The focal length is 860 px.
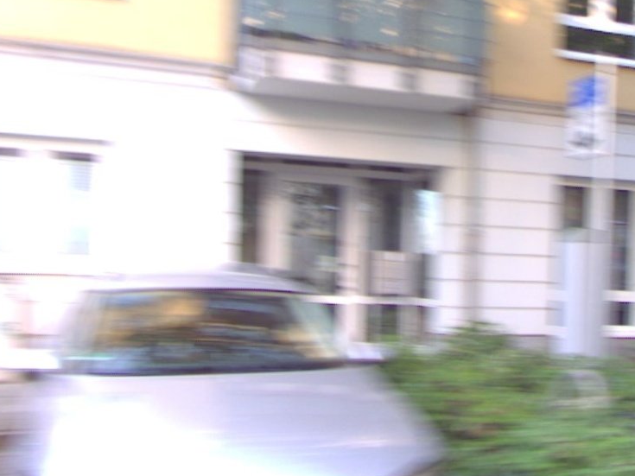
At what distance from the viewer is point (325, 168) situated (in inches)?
443

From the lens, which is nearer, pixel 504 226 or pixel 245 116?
pixel 245 116

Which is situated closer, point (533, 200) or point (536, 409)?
point (536, 409)

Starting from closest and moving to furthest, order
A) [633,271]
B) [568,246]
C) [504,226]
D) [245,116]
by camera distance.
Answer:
[568,246] → [245,116] → [504,226] → [633,271]

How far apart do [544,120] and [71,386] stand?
785 centimetres

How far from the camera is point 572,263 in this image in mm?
7772

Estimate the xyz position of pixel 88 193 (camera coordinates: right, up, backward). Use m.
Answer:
(-2.35, 0.43, -9.35)

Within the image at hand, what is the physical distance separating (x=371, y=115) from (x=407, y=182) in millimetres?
2161

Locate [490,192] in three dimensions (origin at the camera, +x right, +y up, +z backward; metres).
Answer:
(2.11, 0.54, -10.31)

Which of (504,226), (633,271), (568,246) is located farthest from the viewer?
(633,271)

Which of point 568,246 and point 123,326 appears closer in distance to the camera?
point 123,326

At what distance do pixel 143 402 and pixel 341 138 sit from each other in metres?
6.41

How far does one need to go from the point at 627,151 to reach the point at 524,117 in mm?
1541

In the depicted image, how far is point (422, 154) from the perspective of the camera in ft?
33.1

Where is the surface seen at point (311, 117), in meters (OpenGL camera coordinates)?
(-0.04, 1.29, -9.77)

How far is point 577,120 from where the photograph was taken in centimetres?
804

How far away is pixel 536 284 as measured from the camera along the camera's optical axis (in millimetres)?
10466

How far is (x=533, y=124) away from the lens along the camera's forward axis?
34.4 feet

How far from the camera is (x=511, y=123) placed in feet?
34.0

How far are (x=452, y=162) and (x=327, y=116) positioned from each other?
1.61 m

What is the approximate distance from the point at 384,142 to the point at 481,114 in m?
1.28

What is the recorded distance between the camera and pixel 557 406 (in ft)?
17.4

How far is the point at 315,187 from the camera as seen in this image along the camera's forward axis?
42.1 ft
